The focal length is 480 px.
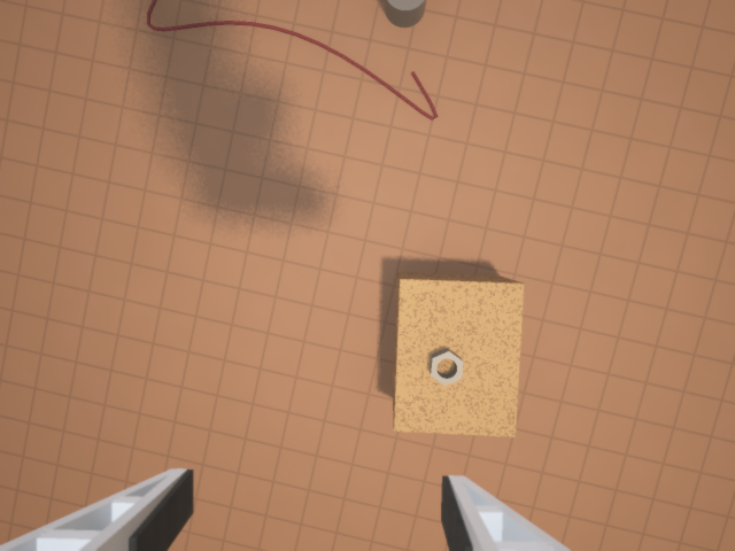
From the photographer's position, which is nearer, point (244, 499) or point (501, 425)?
point (501, 425)

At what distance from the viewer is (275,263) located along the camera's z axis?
0.51 m

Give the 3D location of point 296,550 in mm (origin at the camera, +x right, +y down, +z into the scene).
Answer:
(-77, 300, 527)

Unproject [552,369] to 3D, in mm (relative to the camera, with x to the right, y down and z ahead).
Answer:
(192, 97, 501)

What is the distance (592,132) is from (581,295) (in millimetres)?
164

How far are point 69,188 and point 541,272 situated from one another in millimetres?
500

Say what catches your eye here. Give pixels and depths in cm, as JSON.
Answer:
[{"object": "nut", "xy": [450, 375], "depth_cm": 40.6}, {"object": "box", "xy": [470, 334], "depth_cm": 41.2}]

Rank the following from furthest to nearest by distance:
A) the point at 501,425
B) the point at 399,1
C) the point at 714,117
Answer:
the point at 714,117 → the point at 399,1 → the point at 501,425

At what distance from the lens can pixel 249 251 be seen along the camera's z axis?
0.51m

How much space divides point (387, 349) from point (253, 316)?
146 mm

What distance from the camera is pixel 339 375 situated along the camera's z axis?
1.676 ft

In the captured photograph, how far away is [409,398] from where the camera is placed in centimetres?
41.8

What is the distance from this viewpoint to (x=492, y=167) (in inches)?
19.26

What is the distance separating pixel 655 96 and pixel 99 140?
1.858 feet

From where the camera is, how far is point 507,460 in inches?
20.08

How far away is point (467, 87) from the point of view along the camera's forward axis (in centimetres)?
48.5

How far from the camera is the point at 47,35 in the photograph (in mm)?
498

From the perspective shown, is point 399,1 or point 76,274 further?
point 76,274
